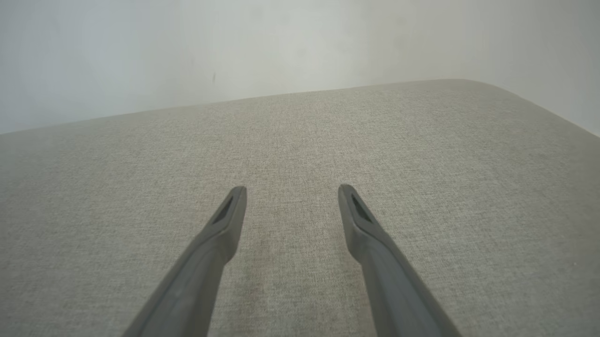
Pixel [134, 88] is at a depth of nineteen inches.
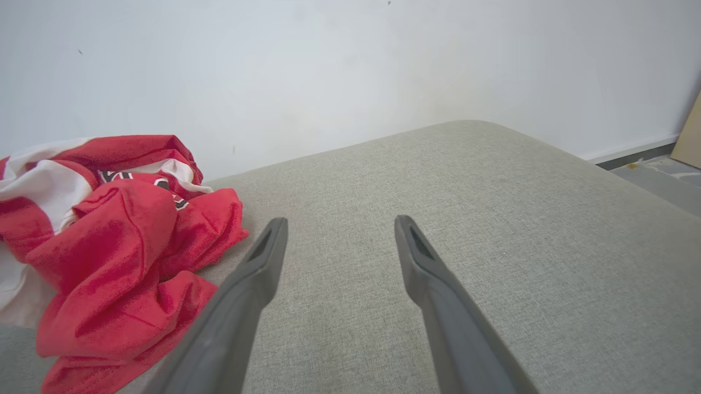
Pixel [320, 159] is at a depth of seventeen inches.
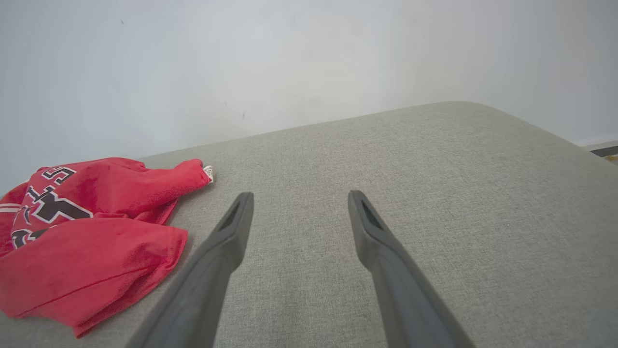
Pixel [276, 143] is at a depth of fifteen inches.
